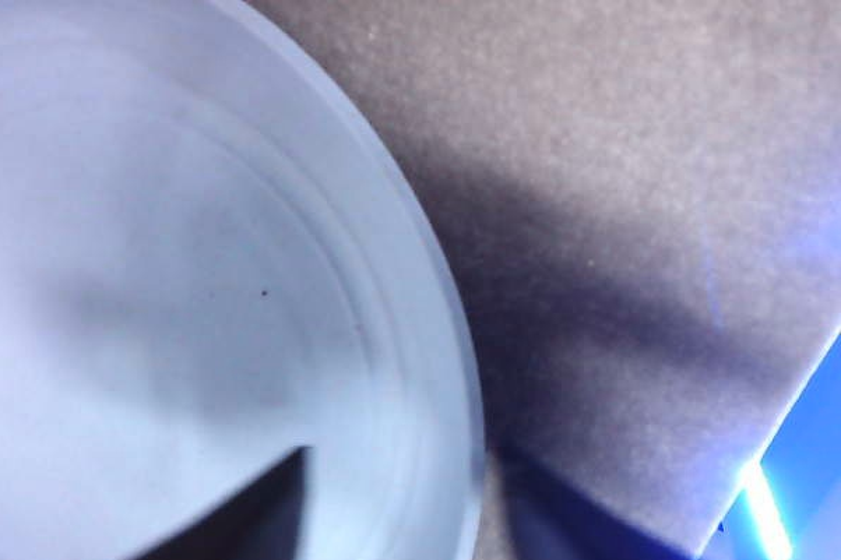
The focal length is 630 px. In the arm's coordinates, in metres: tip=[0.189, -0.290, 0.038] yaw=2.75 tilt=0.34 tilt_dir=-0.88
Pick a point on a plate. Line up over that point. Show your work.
Plate: pixel (203, 286)
Where the gripper would land: (437, 447)
Gap right in the picture ≈ -0.056 m
Gap up in the picture ≈ 0.035 m
Picture right, in the arm's axes = (cos(yaw), sin(yaw)) = (cos(2.75), sin(2.75)) = (-0.924, 0.382)
Picture up, in the arm's axes = (-sin(yaw), cos(yaw)) = (-0.382, -0.924)
Move = gap right × picture right + gap up × picture up = -0.056 × (-0.924, 0.382) + 0.035 × (-0.382, -0.924) = (0.038, -0.054) m
Target = tip + move = (0.189, -0.290) + (0.038, -0.054) = (0.227, -0.344) m
Length of the move = √(0.038² + (-0.054)²) = 0.066 m
Lined up before moving (within 0.02 m)? 0.066 ≥ 0.02, so no
